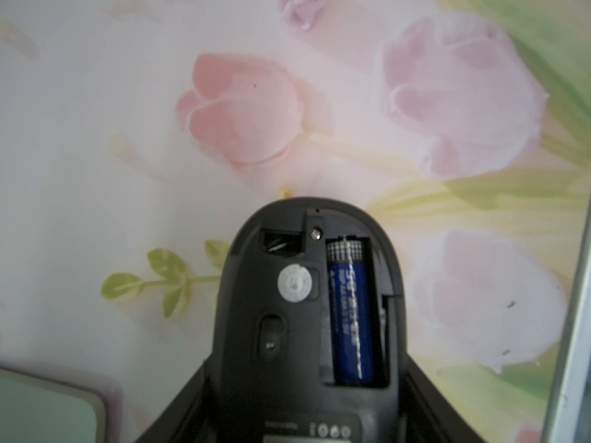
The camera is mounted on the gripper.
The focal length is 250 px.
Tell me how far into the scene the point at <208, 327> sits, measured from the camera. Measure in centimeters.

Looks like 13.2 centimeters.

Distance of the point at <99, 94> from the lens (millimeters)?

Somewhere near 140 millimeters.

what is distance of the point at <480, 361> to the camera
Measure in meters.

It's 0.111 meters away.

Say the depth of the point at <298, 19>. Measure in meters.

Its depth is about 0.120 meters.

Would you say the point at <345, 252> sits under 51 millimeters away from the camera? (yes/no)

No.

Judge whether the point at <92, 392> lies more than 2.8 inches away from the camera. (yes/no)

Yes.

